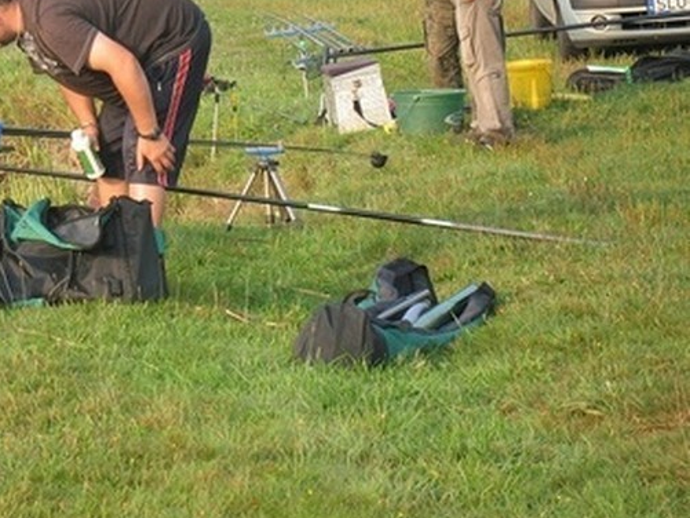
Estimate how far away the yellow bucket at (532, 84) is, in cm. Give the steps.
Opposite edges: (529, 58), (529, 109)
Physical size ≈ 31.2 cm
Size in the image = 109 − 58 = 51 px
Focal length ≈ 3230 px
Depth = focal length × physical size / size in the image = 3230 × 31.2 / 51 = 1976.0 cm
